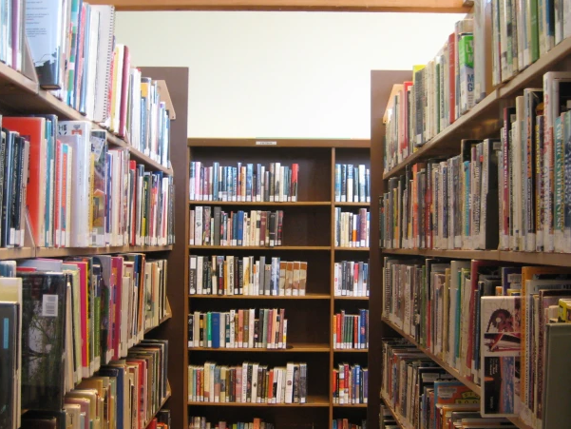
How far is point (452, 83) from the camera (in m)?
1.998
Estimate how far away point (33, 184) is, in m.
1.517
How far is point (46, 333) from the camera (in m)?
1.385
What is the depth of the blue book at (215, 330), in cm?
423.0
